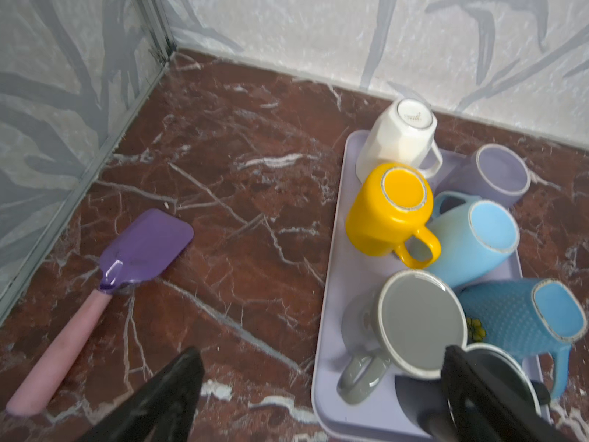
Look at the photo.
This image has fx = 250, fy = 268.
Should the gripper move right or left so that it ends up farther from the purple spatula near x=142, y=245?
right
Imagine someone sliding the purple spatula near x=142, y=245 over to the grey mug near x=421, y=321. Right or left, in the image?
right
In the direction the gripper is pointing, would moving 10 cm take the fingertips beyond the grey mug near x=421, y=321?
yes
